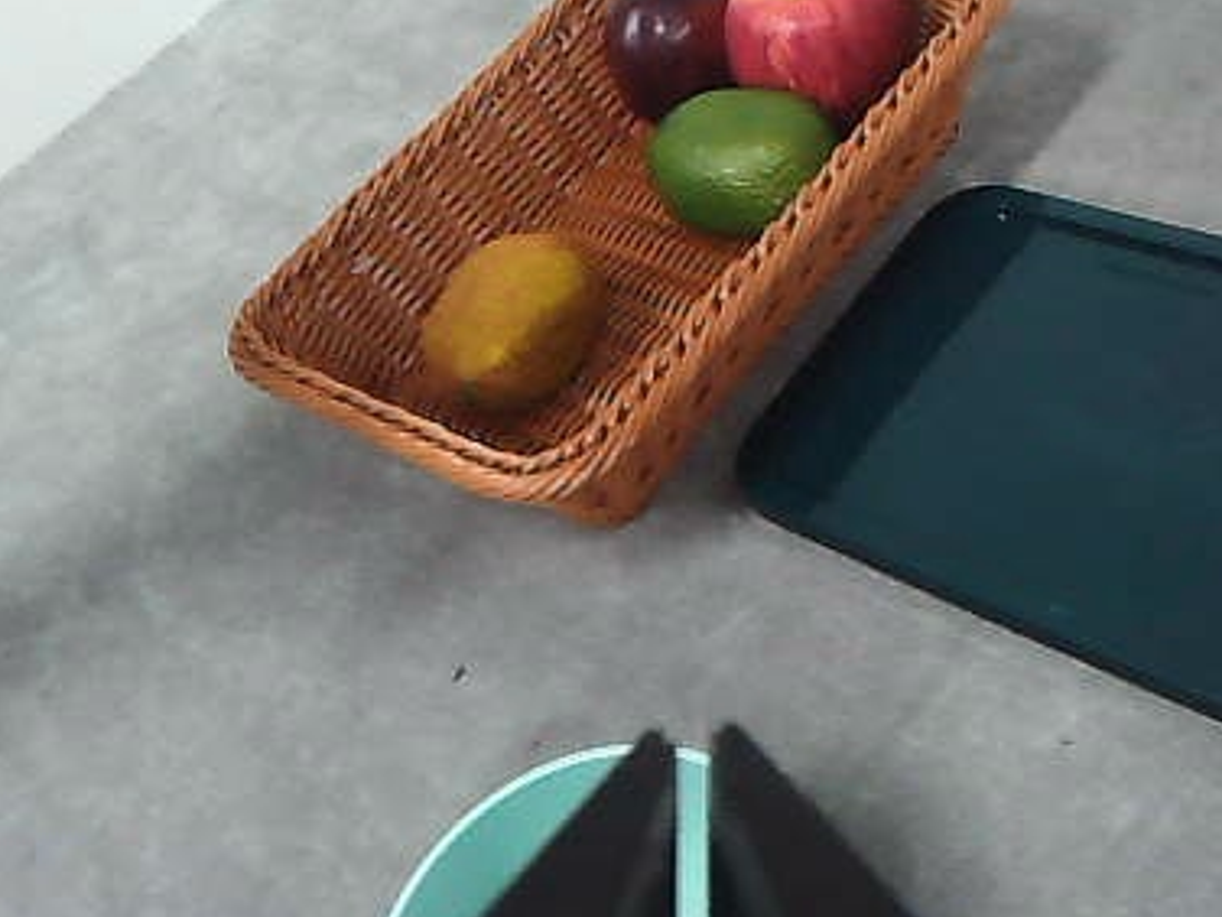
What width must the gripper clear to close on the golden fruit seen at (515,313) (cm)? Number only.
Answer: 6
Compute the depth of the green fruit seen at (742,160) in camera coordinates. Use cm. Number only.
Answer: 52
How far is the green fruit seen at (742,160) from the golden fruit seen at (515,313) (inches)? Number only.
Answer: 4
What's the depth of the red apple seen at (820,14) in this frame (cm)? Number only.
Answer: 53
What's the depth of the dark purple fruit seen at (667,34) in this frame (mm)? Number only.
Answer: 573
